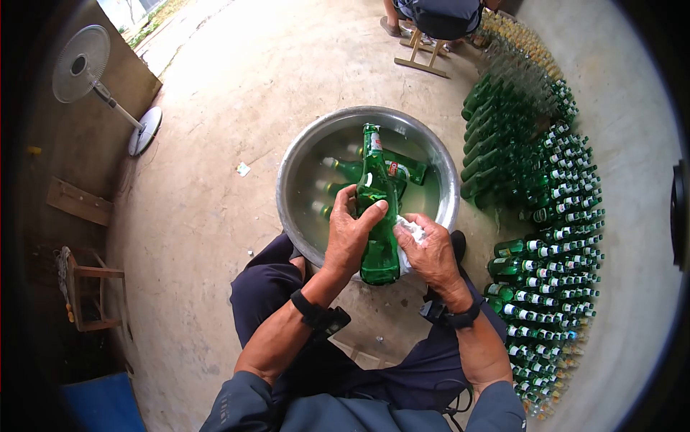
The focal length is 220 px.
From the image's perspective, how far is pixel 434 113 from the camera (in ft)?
3.038

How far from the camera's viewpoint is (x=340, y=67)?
3.242ft

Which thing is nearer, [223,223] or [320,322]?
[320,322]

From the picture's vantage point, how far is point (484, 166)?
2.313 ft

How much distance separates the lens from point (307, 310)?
0.971 feet

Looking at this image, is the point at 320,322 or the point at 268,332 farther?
the point at 320,322

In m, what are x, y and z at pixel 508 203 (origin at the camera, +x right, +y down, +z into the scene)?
(0.721, -0.060, 0.837)

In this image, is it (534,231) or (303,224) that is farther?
(534,231)

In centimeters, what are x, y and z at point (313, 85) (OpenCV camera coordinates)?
(-19.5, -66.1, 95.9)

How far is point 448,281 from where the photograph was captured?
28.0cm

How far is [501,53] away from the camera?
778 mm

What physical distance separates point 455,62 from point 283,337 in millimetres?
1580

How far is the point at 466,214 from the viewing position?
2.734 ft

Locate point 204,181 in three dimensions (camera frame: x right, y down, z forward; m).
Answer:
(-0.691, -0.165, 0.860)

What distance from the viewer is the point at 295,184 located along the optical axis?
57.0cm

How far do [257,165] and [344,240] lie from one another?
2.432 feet

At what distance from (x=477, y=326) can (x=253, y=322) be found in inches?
14.13

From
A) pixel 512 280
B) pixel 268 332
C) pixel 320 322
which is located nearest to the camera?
pixel 268 332

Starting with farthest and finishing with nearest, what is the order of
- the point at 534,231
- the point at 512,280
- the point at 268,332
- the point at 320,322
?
the point at 534,231 > the point at 512,280 > the point at 320,322 > the point at 268,332

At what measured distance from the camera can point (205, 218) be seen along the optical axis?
821 mm

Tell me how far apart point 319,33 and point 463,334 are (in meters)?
1.640

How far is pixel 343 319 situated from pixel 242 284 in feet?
0.589

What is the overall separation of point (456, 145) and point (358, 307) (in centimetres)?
81.2
